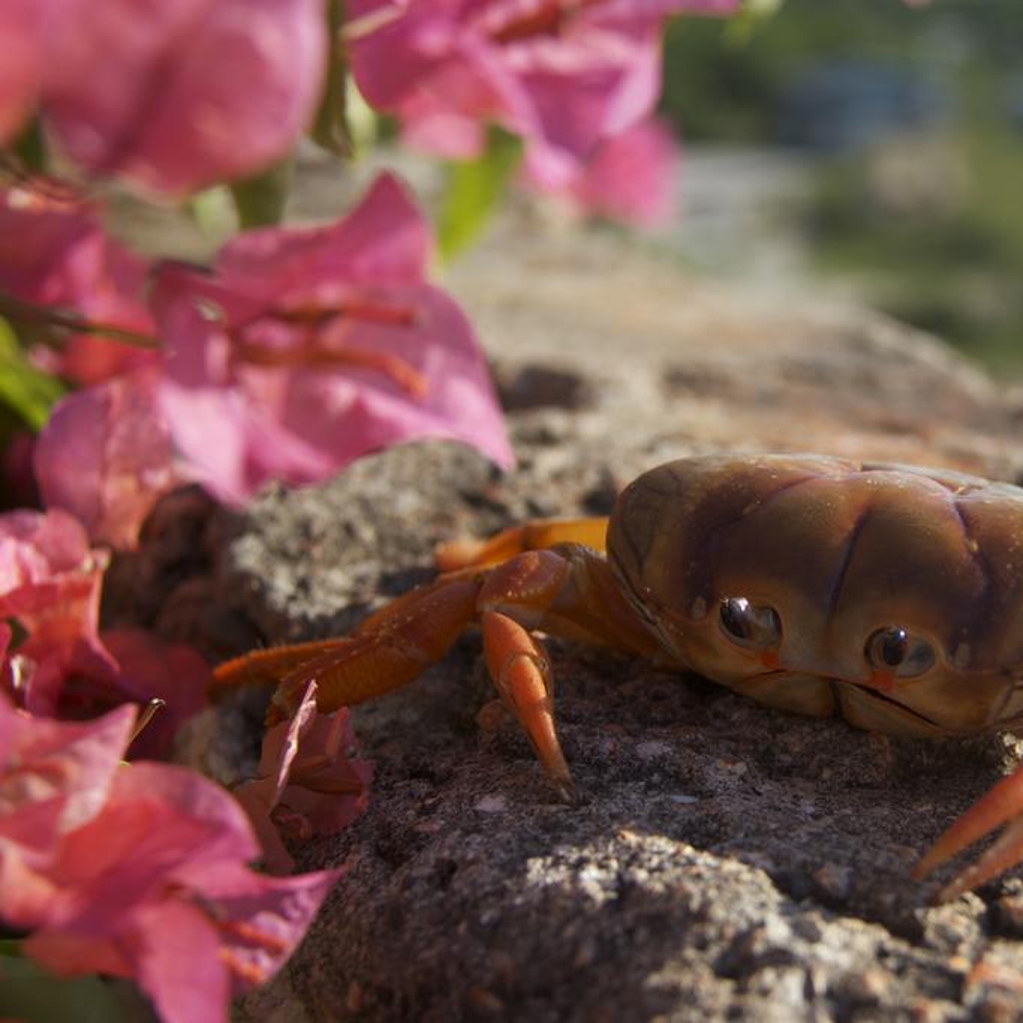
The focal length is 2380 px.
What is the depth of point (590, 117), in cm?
28.7
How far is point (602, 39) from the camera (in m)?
0.292
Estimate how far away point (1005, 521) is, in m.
0.289
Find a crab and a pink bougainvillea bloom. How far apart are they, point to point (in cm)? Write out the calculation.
Crab: at (888, 638), depth ≈ 28.2 cm
Pink bougainvillea bloom: at (318, 354), depth ≈ 28.5 cm
Difference in the image plane ≈ 7.6 cm
Depth difference = 28.5 − 28.2 = 0.3 cm
Total distance = √(difference in the image plane² + depth difference²) = √(7.6² + 0.3²) = 7.6 cm
